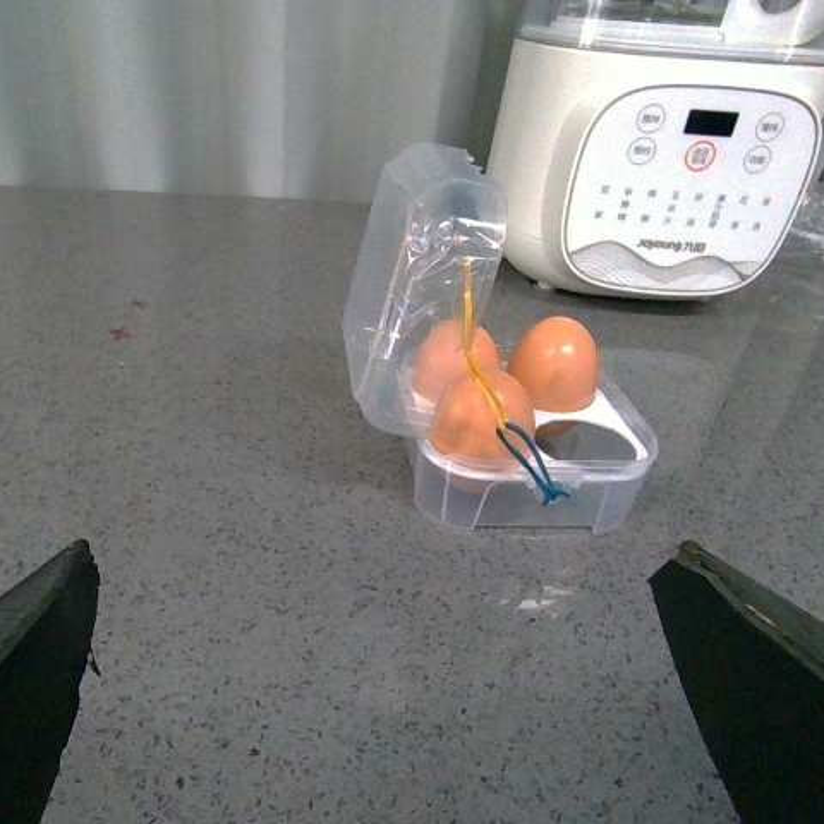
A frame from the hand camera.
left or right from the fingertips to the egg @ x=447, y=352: Right
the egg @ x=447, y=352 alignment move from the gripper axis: 4.1 centimeters right and 3.6 centimeters down
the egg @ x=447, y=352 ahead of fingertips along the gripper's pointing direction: 15.8 centimeters
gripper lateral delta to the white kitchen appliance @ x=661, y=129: 20.6 centimeters right
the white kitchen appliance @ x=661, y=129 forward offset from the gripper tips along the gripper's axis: 37.6 centimeters
